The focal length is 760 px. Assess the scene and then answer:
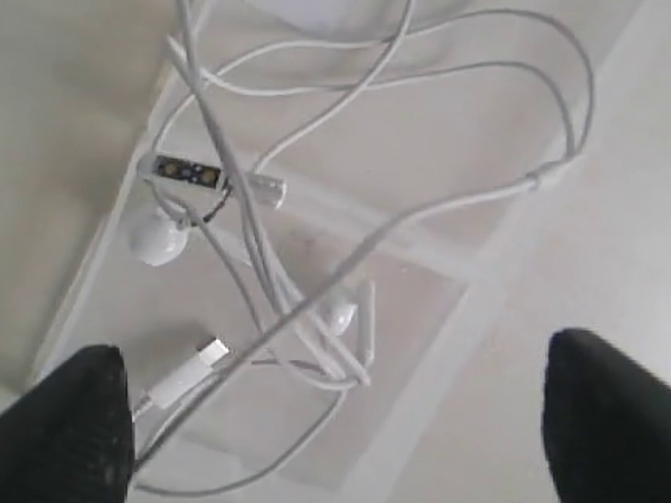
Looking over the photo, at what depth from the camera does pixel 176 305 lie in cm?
22.6

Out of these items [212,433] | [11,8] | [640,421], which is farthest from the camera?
[212,433]

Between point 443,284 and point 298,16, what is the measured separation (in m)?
0.09

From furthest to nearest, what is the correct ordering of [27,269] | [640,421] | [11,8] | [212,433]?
1. [212,433]
2. [27,269]
3. [11,8]
4. [640,421]

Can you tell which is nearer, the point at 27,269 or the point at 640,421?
the point at 640,421

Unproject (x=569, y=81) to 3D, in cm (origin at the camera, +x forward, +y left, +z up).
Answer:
(21.7, -6.7, 4.9)

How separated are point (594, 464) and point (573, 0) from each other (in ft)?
0.47

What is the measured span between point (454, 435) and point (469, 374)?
0.02 metres

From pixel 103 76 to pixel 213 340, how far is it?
0.08 metres

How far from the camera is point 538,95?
21.7cm

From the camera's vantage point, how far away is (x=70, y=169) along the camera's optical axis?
20.4cm

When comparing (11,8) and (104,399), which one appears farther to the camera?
(11,8)

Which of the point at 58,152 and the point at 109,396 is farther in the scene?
the point at 58,152

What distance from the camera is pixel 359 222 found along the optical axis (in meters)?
0.23

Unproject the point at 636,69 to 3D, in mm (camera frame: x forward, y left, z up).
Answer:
(219, -86, 53)

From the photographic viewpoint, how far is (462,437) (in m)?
0.26

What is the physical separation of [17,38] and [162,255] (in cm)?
6.9

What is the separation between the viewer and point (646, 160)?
0.23 m

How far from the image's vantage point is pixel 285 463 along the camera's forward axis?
0.26 meters

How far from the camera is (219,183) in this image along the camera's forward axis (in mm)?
210

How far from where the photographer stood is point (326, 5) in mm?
197

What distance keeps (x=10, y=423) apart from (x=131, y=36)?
124 millimetres

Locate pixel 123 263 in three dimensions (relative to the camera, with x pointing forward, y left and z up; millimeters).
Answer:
(218, 60, -3)
